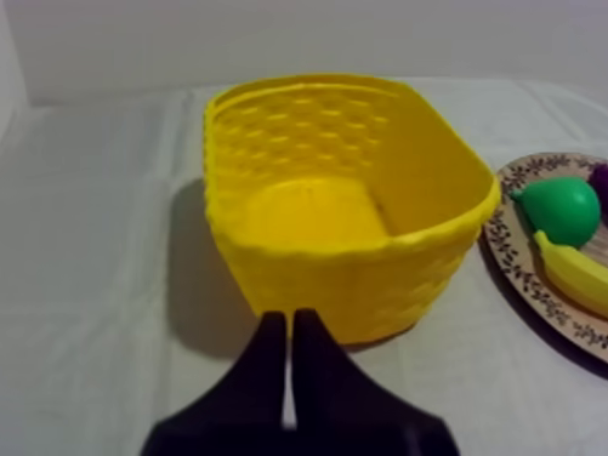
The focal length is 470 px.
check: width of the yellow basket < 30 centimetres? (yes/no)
Yes.

